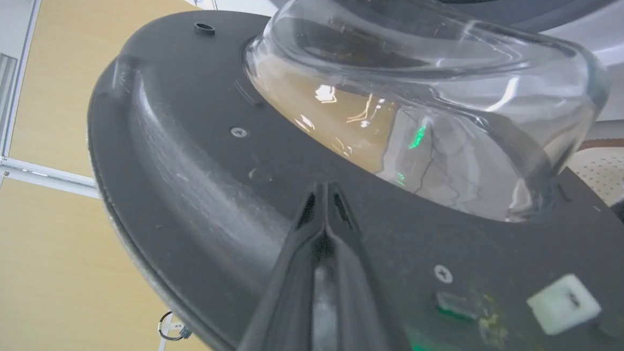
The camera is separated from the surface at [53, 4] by 0.841 metres.
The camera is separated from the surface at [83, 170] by 0.909 metres.
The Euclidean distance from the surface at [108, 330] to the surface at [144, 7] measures 1.132 metres.
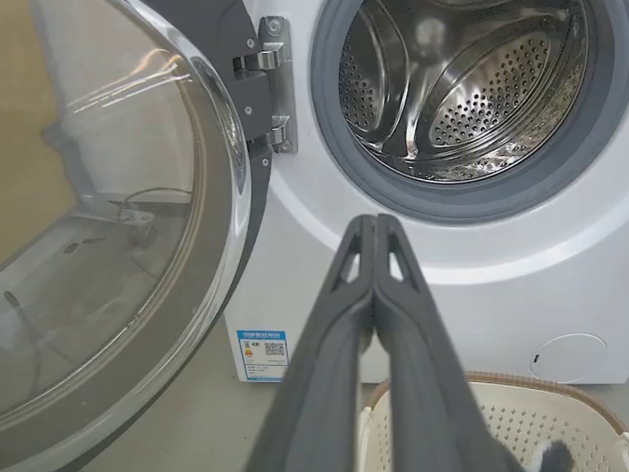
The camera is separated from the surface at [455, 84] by 0.745 metres.
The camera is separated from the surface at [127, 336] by 0.352 metres.
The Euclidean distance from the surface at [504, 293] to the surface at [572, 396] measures 0.142 metres.
